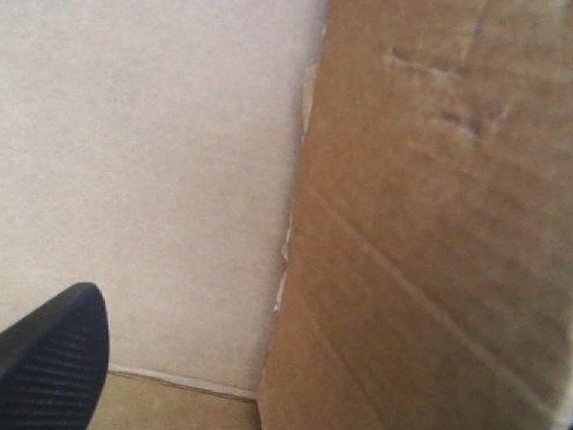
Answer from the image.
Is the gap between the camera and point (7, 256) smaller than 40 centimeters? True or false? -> true
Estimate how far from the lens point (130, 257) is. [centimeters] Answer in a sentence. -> The depth of point (130, 257) is 19.4 centimeters.
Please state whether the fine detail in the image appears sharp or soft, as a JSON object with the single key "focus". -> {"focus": "soft"}
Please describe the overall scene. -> The view shows cardboard surfaces at close range, with a pale panel on the left and a brown, creased panel on the right. The edge between them is slightly torn, and a brown surface is visible at the bottom. A dark, ridged gripper finger enters from the lower left.
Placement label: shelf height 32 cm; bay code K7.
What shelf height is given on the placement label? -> The shelf height given on the label is 32 cm.
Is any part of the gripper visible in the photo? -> Yes, a part of the gripper is visible at the lower left.
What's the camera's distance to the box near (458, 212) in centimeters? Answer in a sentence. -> In camera coordinates, the box near (458, 212) has a depth of 9.6 centimeters.
